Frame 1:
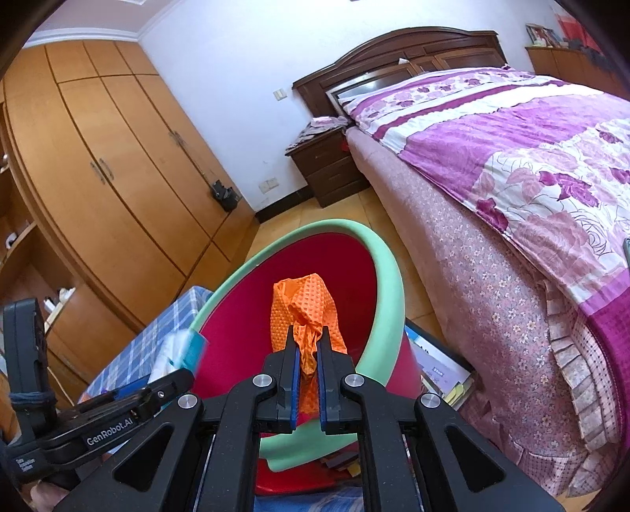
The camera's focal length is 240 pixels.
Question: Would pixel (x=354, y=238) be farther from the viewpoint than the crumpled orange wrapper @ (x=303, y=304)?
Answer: Yes.

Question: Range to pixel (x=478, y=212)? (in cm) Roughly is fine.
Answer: 30 centimeters.

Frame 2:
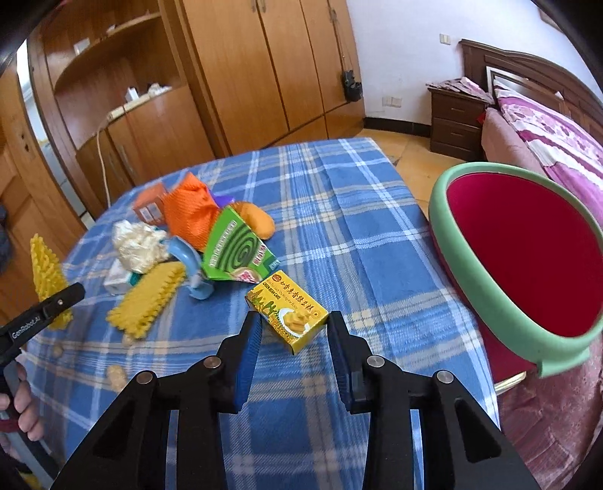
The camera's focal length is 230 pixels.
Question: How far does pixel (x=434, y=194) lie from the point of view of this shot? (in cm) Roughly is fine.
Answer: 18 centimeters.

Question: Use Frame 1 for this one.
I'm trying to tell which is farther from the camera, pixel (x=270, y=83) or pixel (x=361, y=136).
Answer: Pixel (x=270, y=83).

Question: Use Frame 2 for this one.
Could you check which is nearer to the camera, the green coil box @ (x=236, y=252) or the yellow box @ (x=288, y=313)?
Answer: The yellow box.

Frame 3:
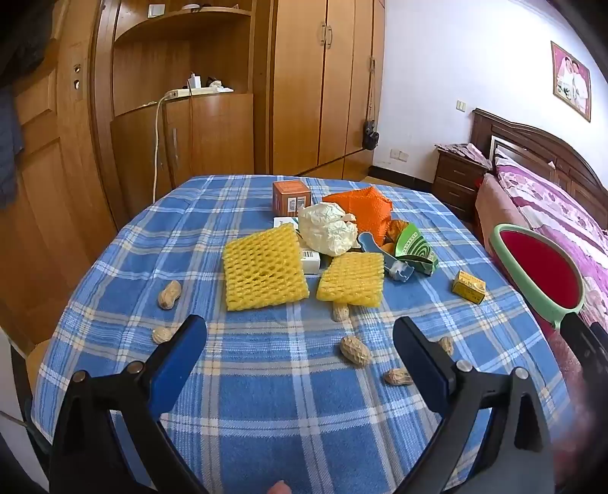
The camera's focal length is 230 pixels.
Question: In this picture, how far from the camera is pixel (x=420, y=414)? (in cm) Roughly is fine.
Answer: 12 centimeters.

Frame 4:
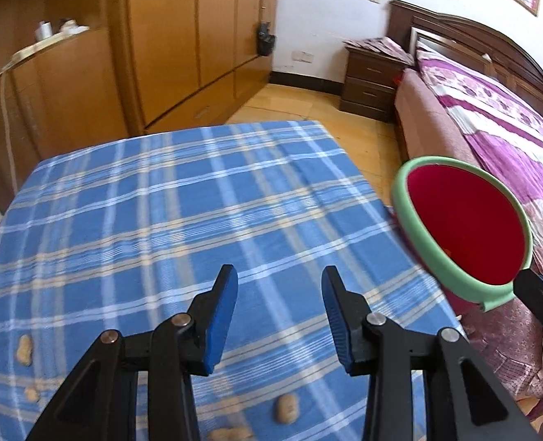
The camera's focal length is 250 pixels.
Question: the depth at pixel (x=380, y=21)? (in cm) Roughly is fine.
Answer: 138 centimeters.

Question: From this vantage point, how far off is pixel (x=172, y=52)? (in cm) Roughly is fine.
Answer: 76 centimeters.

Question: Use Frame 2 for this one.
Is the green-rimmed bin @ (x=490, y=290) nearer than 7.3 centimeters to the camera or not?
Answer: No.

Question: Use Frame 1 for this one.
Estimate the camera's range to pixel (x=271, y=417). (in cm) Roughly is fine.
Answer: 6 centimeters.

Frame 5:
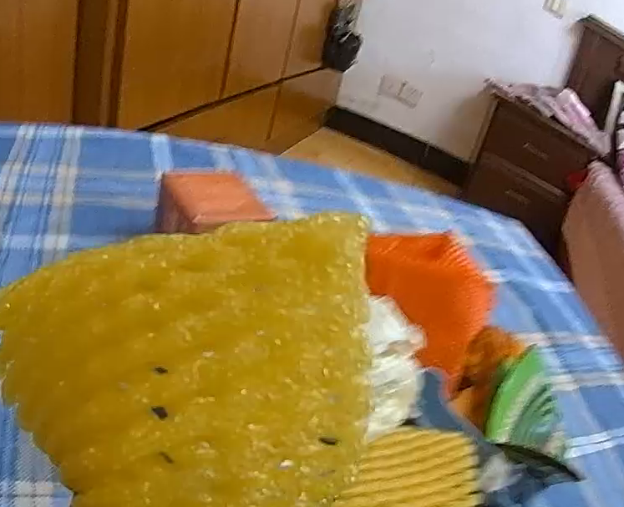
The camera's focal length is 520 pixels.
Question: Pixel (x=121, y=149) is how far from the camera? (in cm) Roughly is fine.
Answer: 36 centimeters.

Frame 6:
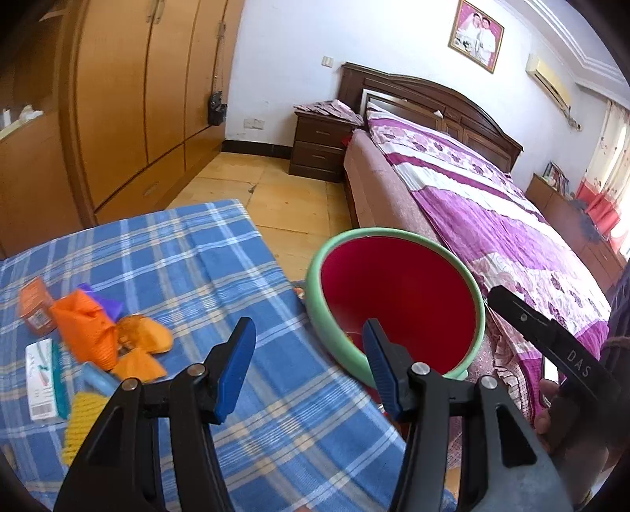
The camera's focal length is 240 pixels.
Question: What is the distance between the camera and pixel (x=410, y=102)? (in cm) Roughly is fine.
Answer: 162 centimeters.

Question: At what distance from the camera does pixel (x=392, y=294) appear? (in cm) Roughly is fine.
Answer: 43 centimeters.

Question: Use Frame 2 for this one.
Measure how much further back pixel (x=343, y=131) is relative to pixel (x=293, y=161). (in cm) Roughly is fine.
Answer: 125 centimeters.

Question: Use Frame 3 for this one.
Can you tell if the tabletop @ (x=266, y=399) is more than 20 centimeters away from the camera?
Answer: No.

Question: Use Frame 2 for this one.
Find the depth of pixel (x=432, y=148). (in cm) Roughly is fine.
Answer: 141 centimeters.

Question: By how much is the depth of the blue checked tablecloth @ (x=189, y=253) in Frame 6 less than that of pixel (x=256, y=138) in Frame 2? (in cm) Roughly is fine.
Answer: 64 centimeters.

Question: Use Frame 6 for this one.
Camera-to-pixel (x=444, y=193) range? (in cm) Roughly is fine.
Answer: 79 centimeters.

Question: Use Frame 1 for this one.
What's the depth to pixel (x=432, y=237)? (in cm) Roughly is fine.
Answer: 40 centimeters.

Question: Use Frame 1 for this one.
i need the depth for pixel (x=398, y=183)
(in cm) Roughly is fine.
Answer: 60 centimeters.

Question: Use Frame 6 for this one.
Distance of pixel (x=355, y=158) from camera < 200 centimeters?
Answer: Yes.

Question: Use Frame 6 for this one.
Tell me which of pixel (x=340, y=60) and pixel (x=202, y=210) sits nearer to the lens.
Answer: Pixel (x=202, y=210).

